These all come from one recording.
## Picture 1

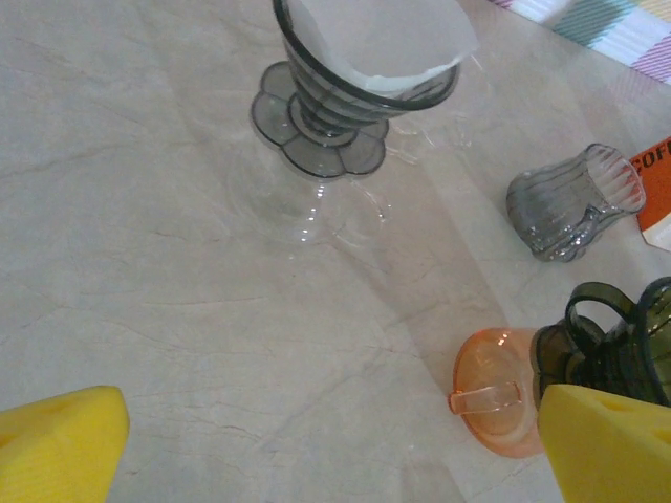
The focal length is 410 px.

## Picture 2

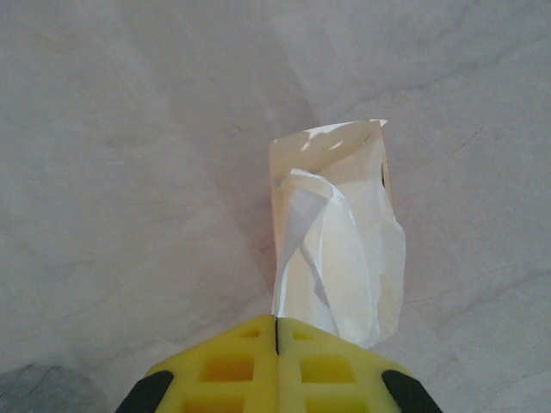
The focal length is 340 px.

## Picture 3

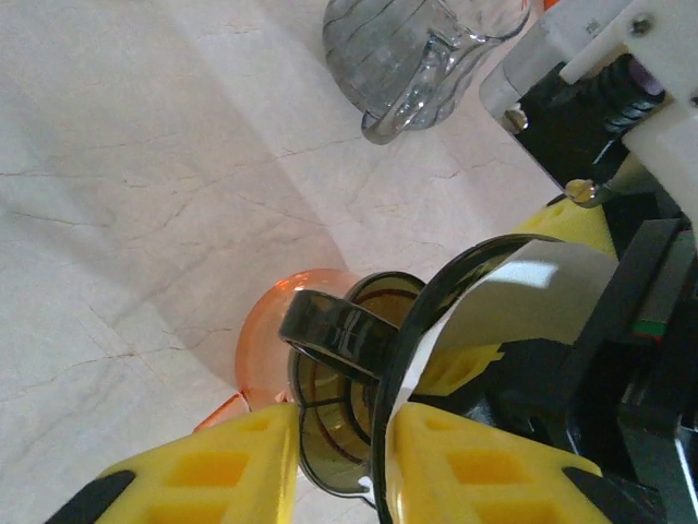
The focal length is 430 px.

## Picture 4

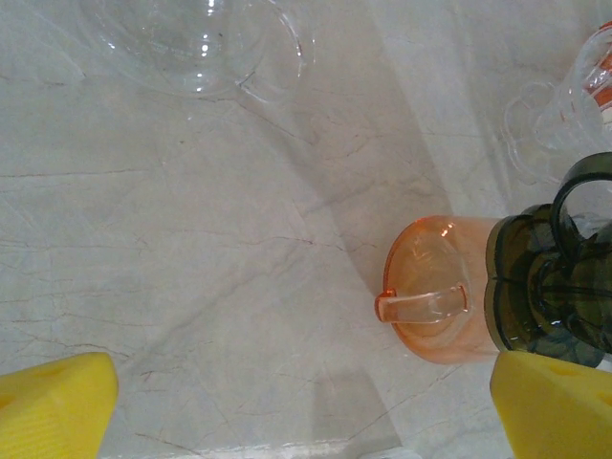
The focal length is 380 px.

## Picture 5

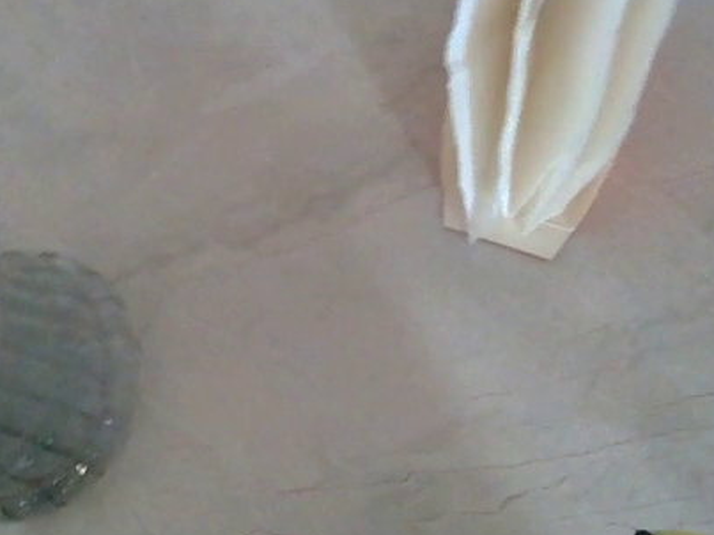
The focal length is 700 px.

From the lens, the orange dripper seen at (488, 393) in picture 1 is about 10.8 in away.
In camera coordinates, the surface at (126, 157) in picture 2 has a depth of 10.0 in.
